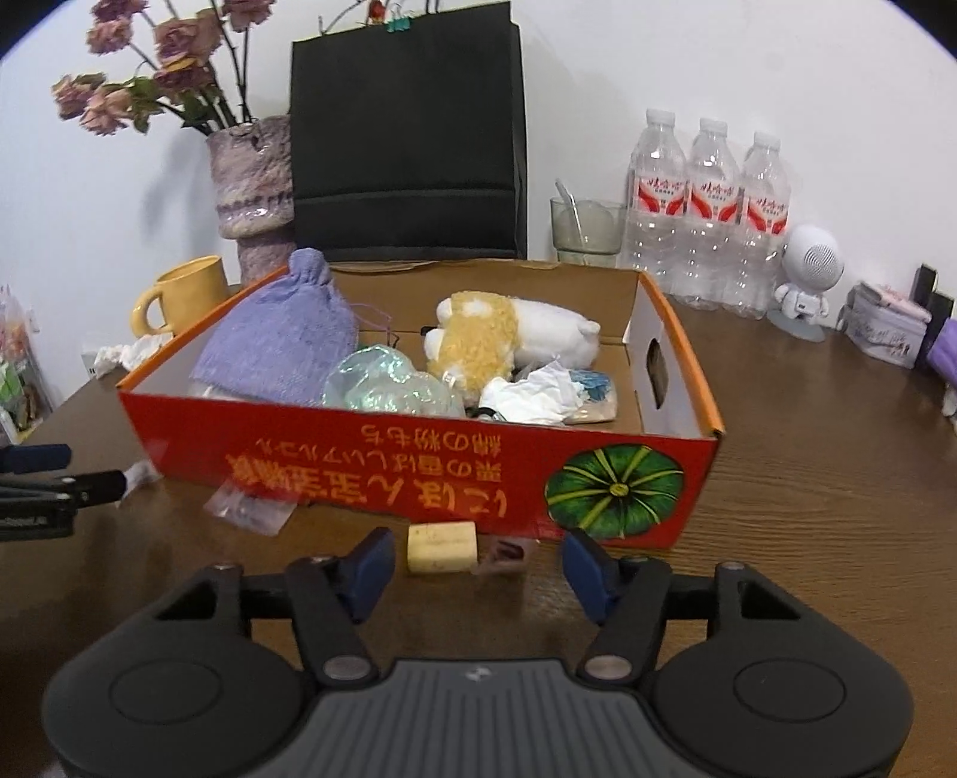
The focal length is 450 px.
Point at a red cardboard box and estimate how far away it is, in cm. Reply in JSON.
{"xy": [626, 479], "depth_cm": 17.5}
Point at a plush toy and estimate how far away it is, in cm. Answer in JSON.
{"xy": [486, 336], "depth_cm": 27.9}
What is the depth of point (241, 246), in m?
0.480
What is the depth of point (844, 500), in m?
0.216
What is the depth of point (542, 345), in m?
0.309
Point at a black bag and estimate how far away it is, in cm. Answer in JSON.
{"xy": [410, 122], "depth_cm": 35.9}
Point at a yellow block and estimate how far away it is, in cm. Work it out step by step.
Location: (443, 547)
Edges: (407, 549), (476, 546)
Size in the image = sqrt((476 - 407)^2 + (549 - 546)^2) = 69 px
Actual size: about 3.1 cm
Depth = focal length * actual size / size in the image = 450 * 3.1 / 69 = 20.2 cm
